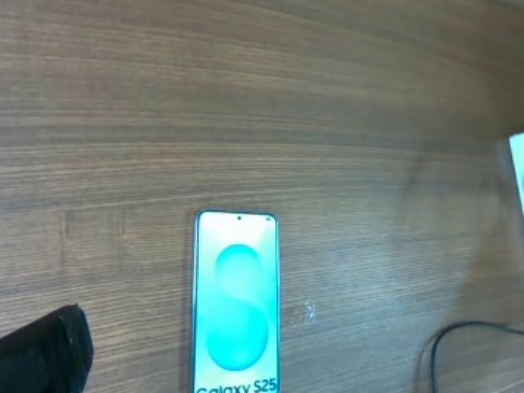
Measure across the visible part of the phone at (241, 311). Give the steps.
True size: about 6.8 cm
Edge pixels: (193, 311), (278, 311)
Apparent size = 278 - 193 = 85 px
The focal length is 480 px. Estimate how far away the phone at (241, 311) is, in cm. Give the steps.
Distance = focal length * true size / apparent size = 480 * 6.8 / 85 = 38.4 cm
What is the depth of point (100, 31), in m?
0.36
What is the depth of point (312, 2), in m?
0.50
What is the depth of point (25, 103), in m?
0.32
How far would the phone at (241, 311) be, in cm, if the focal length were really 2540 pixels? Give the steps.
Distance = focal length * true size / apparent size = 2540 * 6.8 / 85 = 203.2 cm
